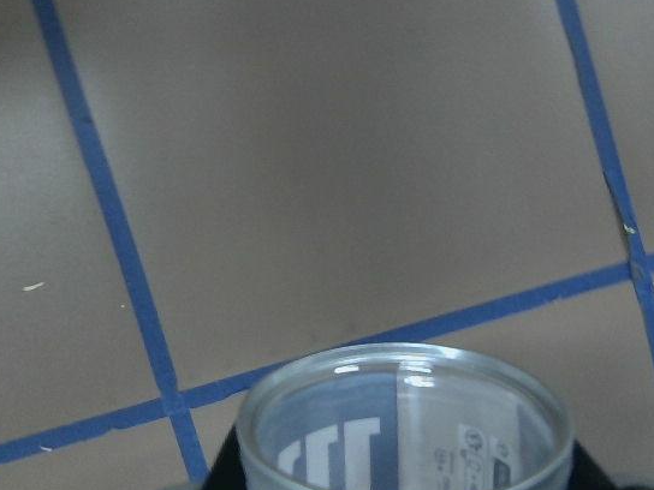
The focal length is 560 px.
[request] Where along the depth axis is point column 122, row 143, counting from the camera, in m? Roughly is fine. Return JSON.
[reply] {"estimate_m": 0.27}
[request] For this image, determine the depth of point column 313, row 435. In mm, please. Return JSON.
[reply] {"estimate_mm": 174}
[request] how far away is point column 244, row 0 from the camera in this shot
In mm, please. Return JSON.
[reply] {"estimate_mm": 264}
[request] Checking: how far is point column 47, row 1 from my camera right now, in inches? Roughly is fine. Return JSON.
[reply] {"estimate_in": 10}
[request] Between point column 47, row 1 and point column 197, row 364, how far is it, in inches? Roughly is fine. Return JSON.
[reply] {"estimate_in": 7}
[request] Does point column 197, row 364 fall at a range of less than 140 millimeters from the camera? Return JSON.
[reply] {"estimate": false}
